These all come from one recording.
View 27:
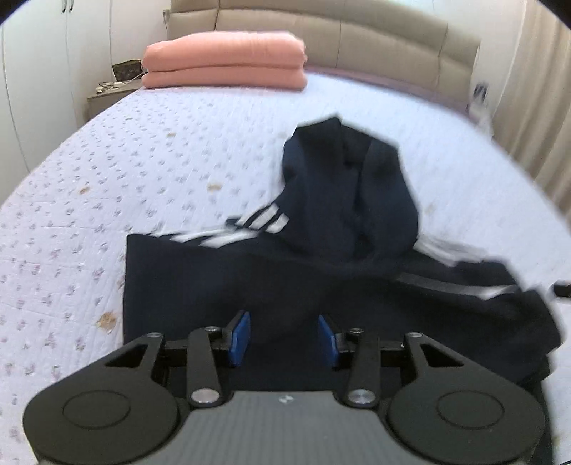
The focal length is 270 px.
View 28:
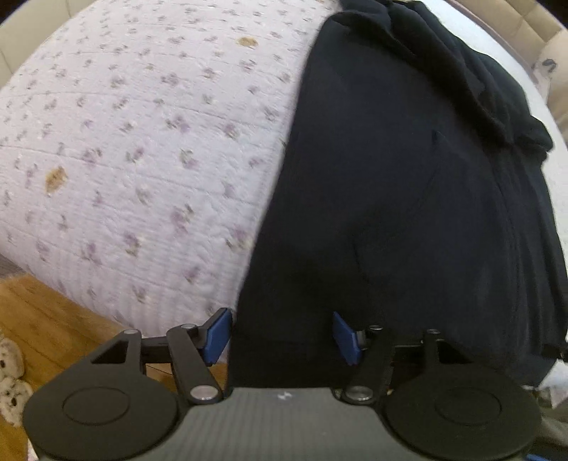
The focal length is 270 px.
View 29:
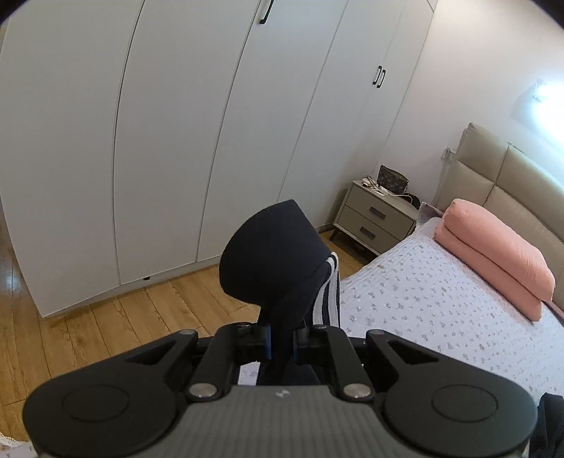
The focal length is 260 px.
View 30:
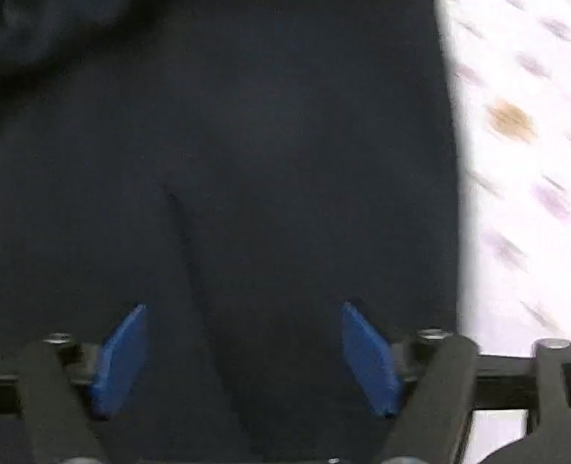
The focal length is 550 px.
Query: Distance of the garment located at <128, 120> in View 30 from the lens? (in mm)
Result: 239 mm.
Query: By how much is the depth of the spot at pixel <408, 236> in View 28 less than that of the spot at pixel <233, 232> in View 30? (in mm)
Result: 41 mm.
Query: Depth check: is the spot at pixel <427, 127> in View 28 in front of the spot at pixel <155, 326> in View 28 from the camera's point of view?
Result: No.
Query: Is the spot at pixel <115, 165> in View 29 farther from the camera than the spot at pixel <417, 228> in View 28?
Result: Yes.
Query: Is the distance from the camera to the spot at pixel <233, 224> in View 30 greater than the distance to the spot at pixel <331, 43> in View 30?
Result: No.
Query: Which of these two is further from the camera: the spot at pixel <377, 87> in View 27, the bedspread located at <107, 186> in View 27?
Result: The spot at pixel <377, 87> in View 27.
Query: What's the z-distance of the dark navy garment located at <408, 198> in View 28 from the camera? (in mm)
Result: 177 mm.
